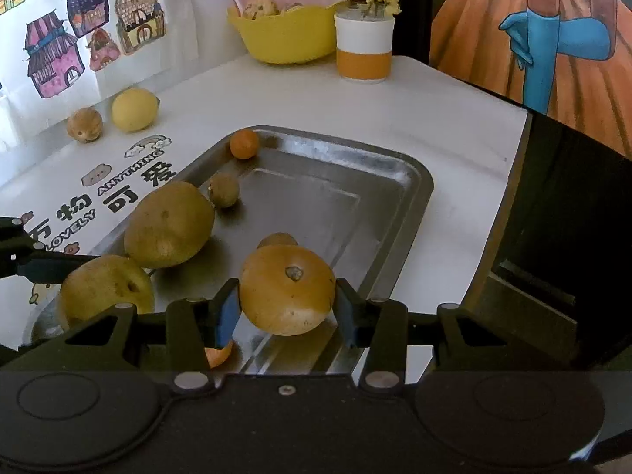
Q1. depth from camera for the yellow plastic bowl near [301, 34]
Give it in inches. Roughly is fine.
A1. The camera is 17 in from the yellow plastic bowl near [301, 34].

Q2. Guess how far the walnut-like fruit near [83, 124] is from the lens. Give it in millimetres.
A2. Estimated at 351 mm.

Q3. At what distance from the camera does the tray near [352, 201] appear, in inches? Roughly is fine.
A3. Roughly 10 in.

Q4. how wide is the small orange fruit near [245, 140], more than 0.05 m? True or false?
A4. False

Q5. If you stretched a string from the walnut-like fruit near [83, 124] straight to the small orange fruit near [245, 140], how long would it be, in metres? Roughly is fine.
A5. My estimate is 0.23 m.

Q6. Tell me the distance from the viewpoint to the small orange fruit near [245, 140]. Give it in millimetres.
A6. Around 298 mm.

